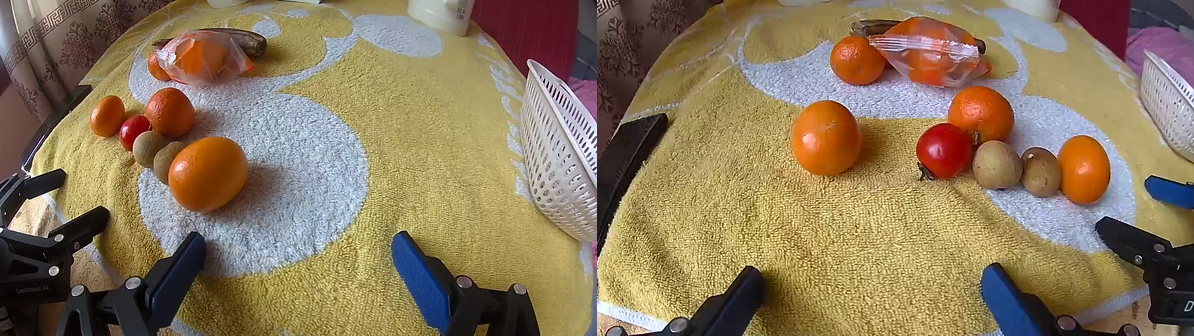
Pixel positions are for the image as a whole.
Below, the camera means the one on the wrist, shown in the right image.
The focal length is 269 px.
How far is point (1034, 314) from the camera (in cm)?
6.8
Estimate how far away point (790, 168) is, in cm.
14.9
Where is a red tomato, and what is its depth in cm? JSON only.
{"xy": [943, 150], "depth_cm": 12.7}
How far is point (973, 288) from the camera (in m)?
0.104
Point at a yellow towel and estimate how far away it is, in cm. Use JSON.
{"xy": [831, 234], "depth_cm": 12.0}
